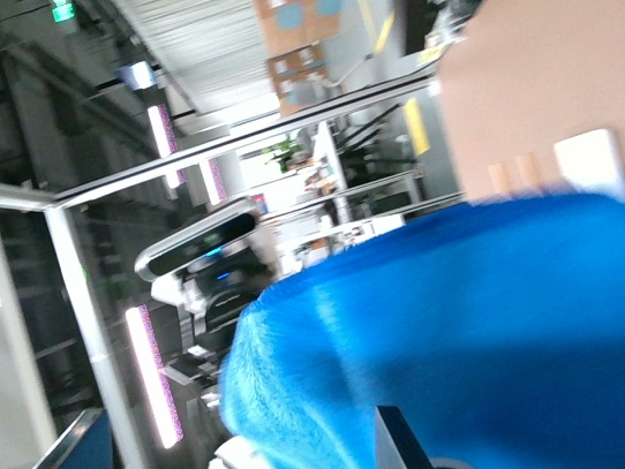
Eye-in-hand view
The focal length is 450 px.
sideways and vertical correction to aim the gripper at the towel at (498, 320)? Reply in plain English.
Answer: Needs 8.8 centimetres right and 3.7 centimetres up to point at the towel at (498, 320).
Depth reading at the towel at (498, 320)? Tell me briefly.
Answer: About 15.2 centimetres from the camera.
